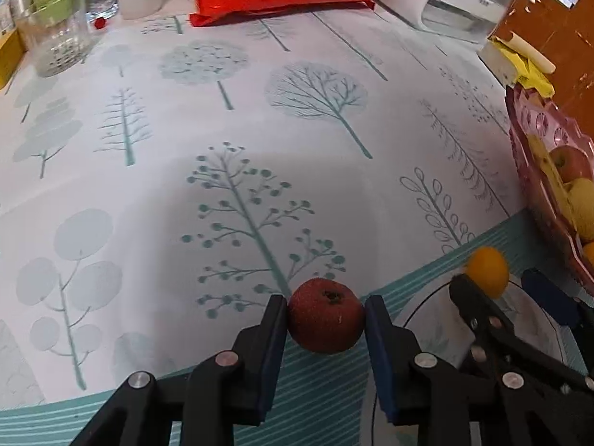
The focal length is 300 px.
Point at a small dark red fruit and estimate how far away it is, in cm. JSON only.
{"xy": [325, 317], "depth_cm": 11.0}
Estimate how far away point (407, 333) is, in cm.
9.1
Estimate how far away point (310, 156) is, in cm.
19.9
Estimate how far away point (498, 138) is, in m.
0.29
